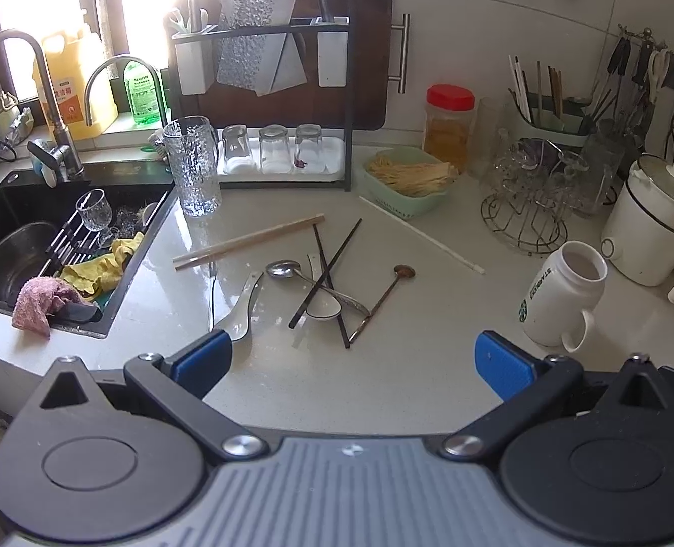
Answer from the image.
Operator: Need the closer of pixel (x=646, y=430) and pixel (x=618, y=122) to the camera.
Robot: pixel (x=646, y=430)
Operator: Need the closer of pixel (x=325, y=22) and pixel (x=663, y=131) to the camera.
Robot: pixel (x=325, y=22)
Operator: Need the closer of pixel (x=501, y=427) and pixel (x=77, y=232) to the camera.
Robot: pixel (x=501, y=427)
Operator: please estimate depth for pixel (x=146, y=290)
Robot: approximately 50.4 centimetres
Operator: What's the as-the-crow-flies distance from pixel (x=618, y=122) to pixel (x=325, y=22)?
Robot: approximately 64.1 centimetres
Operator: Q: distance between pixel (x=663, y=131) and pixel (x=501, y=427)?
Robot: approximately 103.8 centimetres
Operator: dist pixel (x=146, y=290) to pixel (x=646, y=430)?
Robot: approximately 56.8 centimetres
